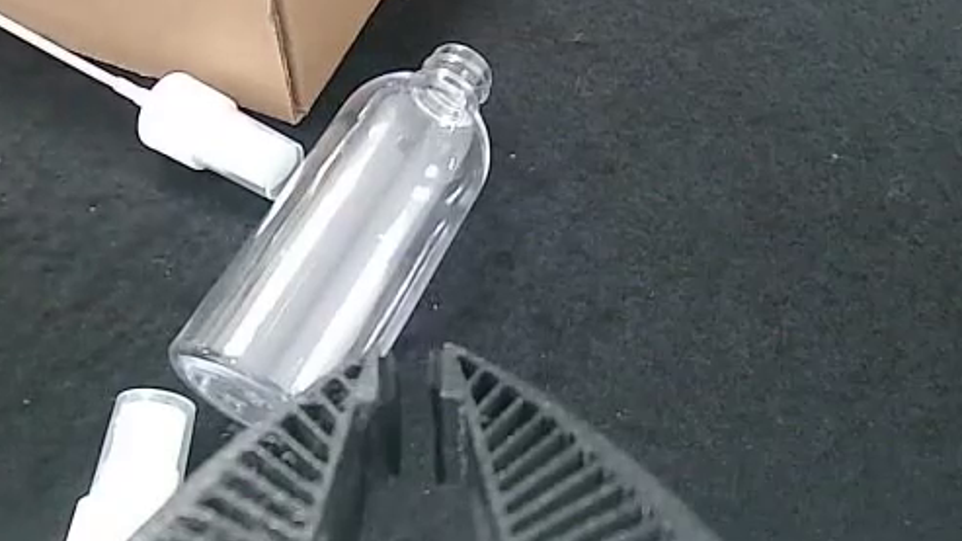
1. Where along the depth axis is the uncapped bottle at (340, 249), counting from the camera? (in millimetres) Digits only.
194
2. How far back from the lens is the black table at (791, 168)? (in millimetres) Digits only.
248
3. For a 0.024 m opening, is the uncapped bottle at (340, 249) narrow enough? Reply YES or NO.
NO
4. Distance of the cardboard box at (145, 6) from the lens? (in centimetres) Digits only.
23.6
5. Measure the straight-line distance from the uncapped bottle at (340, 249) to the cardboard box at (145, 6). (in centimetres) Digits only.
9.5
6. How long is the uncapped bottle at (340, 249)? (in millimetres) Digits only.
109
